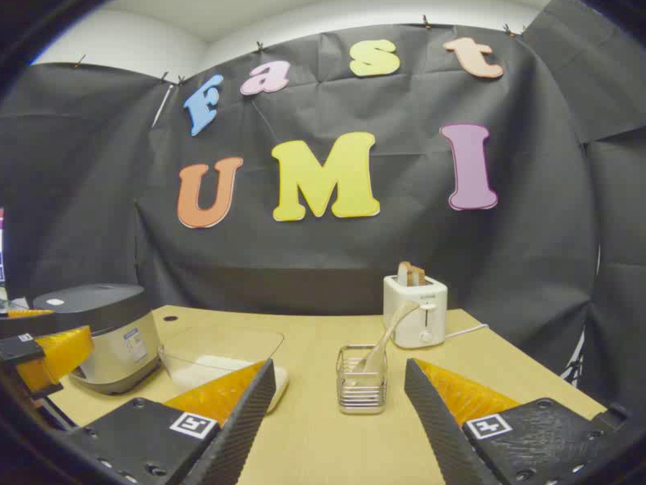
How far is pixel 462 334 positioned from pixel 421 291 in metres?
0.224

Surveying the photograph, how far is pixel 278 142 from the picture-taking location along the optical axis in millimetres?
901

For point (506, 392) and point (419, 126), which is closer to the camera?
point (506, 392)

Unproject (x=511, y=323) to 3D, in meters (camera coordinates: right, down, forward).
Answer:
(0.606, 0.297, 0.649)

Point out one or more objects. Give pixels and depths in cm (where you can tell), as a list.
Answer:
- chopstick holder (361, 378): 31.5 cm
- wooden spoon (378, 351): 36.3 cm
- toaster (415, 310)

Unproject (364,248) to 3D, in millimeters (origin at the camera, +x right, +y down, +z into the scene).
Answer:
(128, 21, 801)

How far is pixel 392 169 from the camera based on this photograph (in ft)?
2.511

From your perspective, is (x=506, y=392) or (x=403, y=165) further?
(x=403, y=165)

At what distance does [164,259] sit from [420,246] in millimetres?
1020

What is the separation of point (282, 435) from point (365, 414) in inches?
5.32

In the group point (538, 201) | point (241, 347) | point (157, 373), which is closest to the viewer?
point (157, 373)

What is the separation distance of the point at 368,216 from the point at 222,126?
0.788 metres

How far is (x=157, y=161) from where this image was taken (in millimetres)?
1049

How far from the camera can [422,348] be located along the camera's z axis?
54.5 cm

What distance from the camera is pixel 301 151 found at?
867mm

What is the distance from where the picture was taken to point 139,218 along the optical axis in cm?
100.1

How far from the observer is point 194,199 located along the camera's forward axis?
97.3 centimetres

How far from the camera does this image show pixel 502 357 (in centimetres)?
41.9
